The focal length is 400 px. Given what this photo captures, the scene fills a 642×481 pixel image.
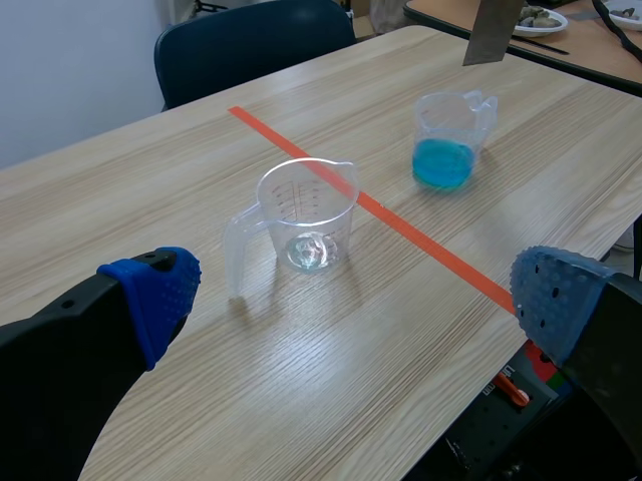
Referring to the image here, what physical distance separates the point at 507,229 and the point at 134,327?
438mm

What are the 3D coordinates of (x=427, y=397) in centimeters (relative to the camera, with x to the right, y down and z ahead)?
(8.5, 12.2, 32.1)

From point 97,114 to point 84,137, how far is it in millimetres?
105

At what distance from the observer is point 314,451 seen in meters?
0.294

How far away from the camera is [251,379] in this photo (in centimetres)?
33.1

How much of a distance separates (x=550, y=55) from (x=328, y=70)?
0.436 metres

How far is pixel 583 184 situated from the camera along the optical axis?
49.9 cm

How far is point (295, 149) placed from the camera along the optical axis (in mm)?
554

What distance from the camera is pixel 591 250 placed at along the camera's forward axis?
0.424 m

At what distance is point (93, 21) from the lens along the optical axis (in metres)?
1.185

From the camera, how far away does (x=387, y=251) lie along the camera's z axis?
0.426 meters

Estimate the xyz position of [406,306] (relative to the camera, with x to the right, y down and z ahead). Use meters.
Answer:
(0.079, 0.055, 0.379)

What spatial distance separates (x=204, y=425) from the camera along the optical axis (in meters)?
0.306

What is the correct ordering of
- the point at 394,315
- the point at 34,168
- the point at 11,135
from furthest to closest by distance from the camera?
the point at 11,135
the point at 34,168
the point at 394,315

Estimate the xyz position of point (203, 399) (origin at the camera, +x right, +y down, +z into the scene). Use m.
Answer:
(-0.098, 0.123, 0.320)

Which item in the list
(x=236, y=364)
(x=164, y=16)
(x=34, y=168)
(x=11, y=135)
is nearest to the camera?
(x=236, y=364)

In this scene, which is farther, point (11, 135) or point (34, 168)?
point (11, 135)

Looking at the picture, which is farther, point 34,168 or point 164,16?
point 164,16

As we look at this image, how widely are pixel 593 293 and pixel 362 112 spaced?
0.583 m

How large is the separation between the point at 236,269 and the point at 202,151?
10.08 inches

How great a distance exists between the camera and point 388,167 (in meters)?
0.525

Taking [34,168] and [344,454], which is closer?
[344,454]

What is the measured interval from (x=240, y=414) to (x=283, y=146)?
0.372 m
